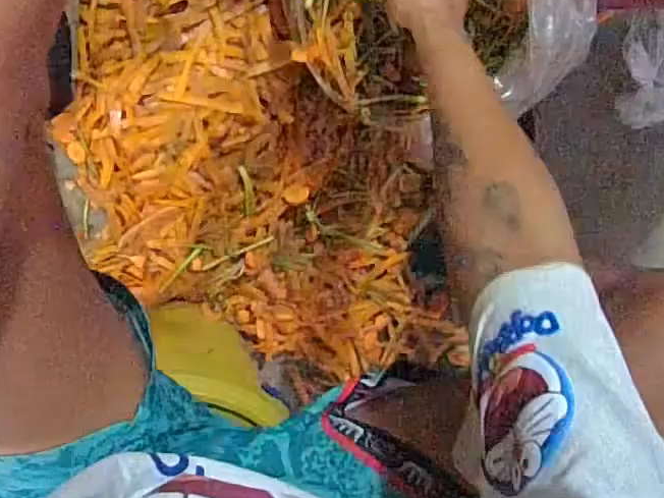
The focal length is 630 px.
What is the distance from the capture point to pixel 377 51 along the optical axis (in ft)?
2.166

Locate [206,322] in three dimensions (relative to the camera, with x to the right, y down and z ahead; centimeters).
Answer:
(-16.2, 9.7, 80.6)

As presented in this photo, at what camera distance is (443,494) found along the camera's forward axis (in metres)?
0.436

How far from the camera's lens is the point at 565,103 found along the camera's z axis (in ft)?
2.959

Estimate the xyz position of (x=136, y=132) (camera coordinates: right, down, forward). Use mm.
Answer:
(-226, -136, 695)

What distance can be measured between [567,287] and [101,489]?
0.944ft

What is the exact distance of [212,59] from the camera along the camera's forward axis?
25.35 inches

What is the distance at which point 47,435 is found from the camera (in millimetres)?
343

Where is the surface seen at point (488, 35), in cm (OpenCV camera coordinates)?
(18.4, -23.3, 66.5)

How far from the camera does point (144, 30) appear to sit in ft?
2.154

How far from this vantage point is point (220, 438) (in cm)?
47.3

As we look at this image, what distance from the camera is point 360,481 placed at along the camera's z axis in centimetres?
47.1

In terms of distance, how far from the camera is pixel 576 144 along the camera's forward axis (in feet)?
3.030

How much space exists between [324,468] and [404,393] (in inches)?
3.81
